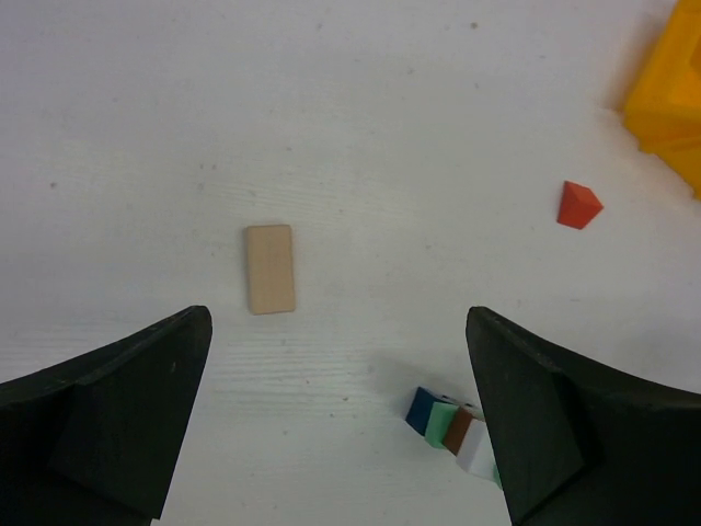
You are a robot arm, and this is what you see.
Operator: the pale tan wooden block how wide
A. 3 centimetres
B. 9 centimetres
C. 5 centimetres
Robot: A
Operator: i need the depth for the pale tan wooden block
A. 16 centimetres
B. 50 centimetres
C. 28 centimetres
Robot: C
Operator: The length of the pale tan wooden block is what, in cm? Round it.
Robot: 6 centimetres
